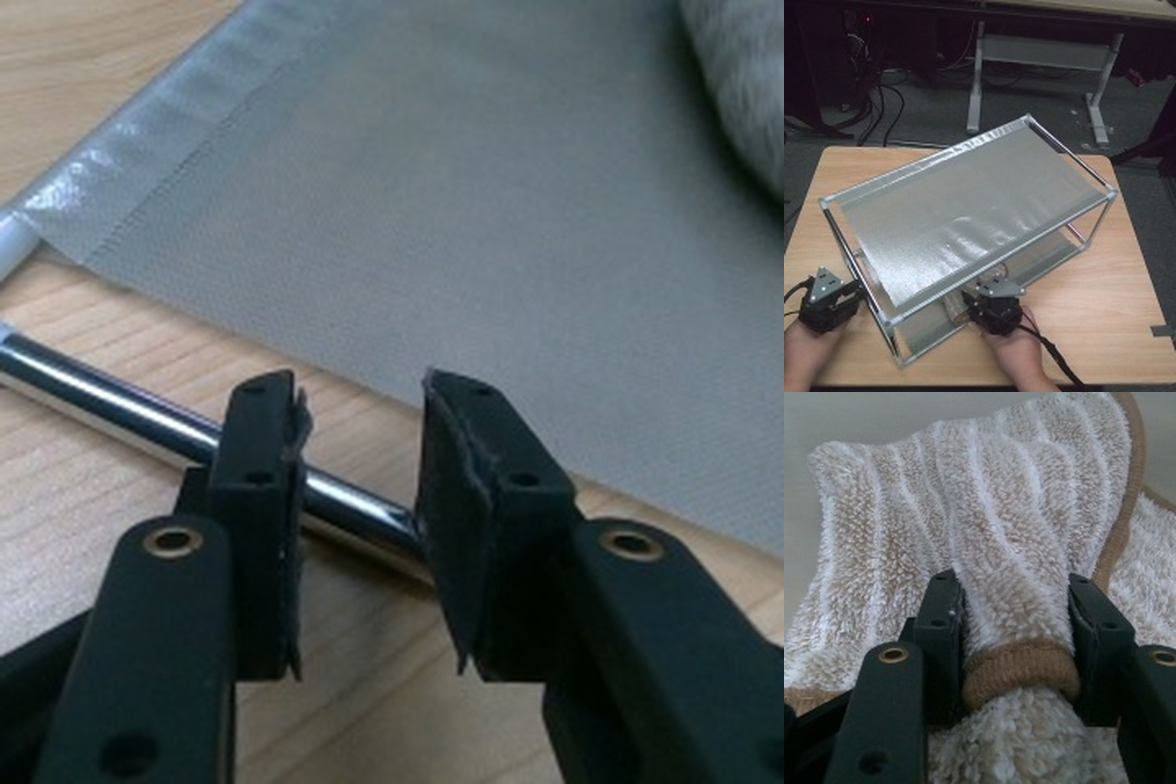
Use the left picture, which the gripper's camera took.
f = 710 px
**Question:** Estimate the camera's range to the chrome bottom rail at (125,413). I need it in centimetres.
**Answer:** 12.0 cm.

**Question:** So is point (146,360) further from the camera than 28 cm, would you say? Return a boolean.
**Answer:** False

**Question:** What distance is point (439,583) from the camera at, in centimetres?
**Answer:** 9.8 cm.

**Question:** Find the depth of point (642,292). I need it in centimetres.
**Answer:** 16.2 cm.

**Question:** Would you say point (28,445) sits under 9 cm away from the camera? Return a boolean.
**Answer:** False

